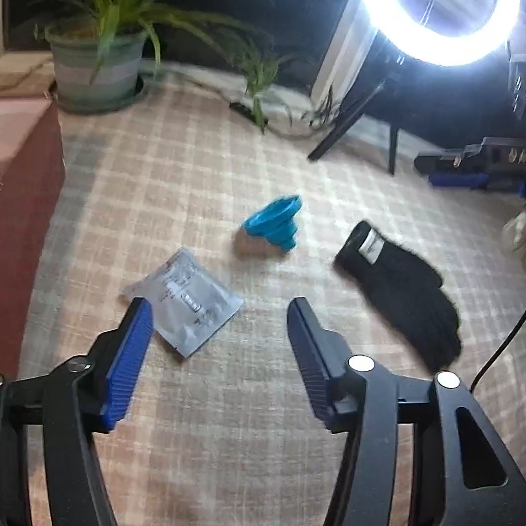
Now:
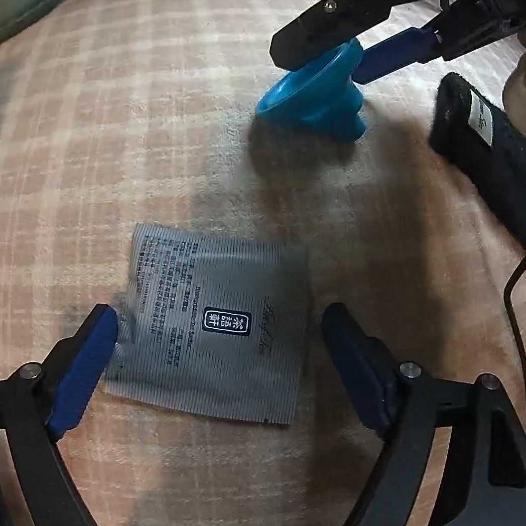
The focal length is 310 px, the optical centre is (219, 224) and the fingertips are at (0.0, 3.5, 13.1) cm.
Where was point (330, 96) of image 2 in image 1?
[283, 223]
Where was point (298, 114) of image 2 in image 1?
[263, 232]
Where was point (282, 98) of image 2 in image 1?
[257, 222]
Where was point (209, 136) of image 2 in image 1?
[217, 232]
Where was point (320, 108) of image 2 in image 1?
[276, 229]
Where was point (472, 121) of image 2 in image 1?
[363, 247]
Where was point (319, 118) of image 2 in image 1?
[273, 234]
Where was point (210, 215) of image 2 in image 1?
[210, 267]
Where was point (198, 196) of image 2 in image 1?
[206, 257]
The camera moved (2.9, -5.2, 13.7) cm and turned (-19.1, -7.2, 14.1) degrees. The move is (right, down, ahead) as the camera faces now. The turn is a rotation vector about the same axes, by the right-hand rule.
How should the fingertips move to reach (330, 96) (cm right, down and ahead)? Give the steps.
Same point in image 1: (283, 223)
Lens distortion: too large to triangulate
Estimated depth ~ 11.8 cm
Right of the camera ~ 4.7 cm
Down from the camera ~ -5.4 cm
From the fingertips = (right, down, depth) - fingertips = (4.7, -5.4, 11.8) - (0.0, 3.5, 13.1) = (4.7, -8.9, -1.3) cm
Would the fingertips close on that exact spot? no
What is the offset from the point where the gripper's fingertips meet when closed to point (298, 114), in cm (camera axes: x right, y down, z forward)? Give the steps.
Same point in image 1: (263, 232)
Lens distortion: small
Without the rotation = (263, 232) rotated by (19.1, 7.2, -14.1) degrees = (295, 108)
Shift in y = 108 - 114 = -6 px, too small to triangulate
Estimated depth ~ 12.7 cm
Right of the camera ~ 3.5 cm
Down from the camera ~ -4.8 cm
From the fingertips = (right, down, depth) - fingertips = (3.5, -4.8, 12.7) - (0.0, 3.5, 13.1) = (3.5, -8.3, -0.4) cm
Would the fingertips close on that exact spot? no
